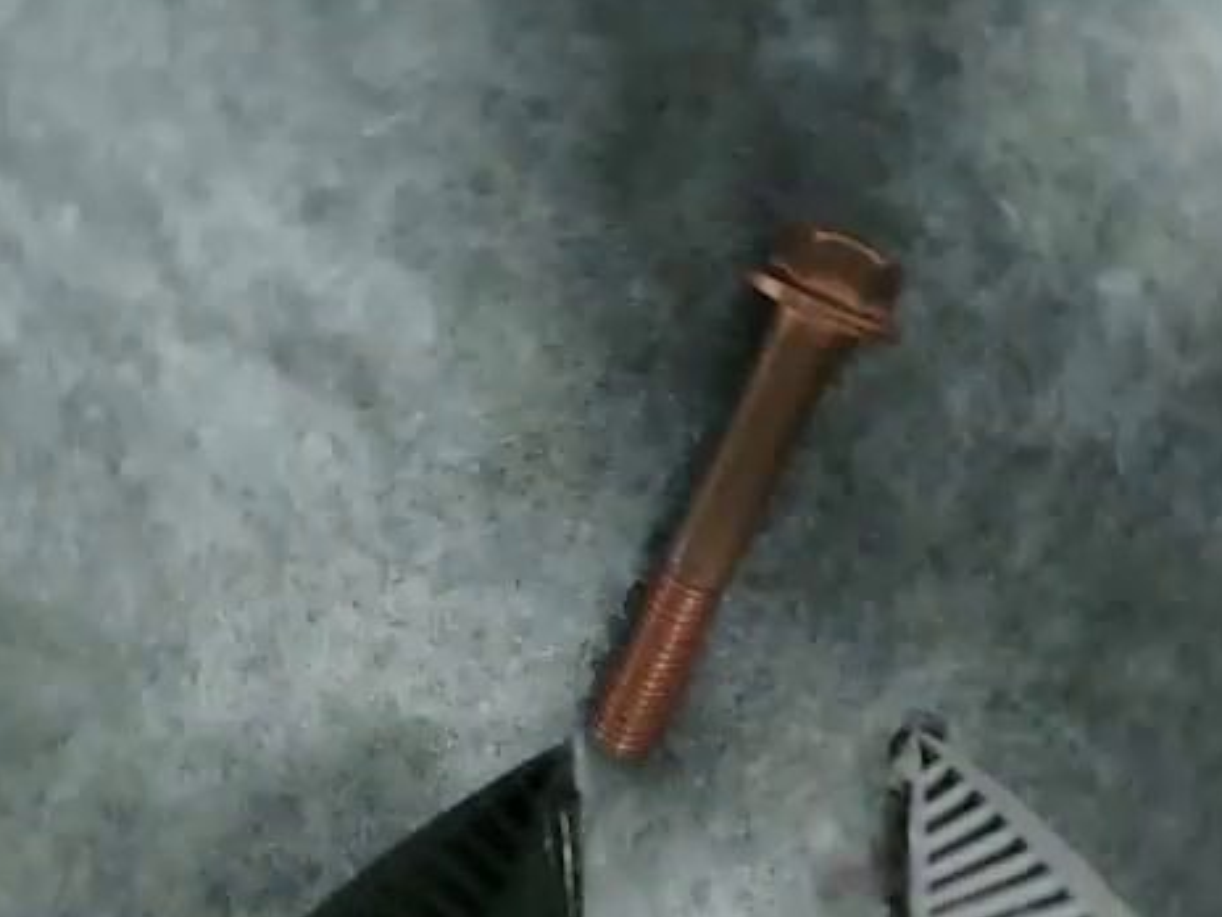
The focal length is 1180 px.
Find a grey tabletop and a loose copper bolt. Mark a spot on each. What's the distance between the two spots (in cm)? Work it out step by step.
Grey tabletop: pixel (122, 367), depth ≈ 16.9 cm
Loose copper bolt: pixel (738, 507), depth ≈ 16.1 cm
Offset across the image ≈ 8.9 cm
Depth offset = 16.9 − 16.1 = 0.8 cm
Straight-line distance = √(offset across the image² + depth offset²) = √(8.9² + 0.8²) = 8.9 cm
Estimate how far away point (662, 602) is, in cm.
16.7
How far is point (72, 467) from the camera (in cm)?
17.5
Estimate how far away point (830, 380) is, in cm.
15.7
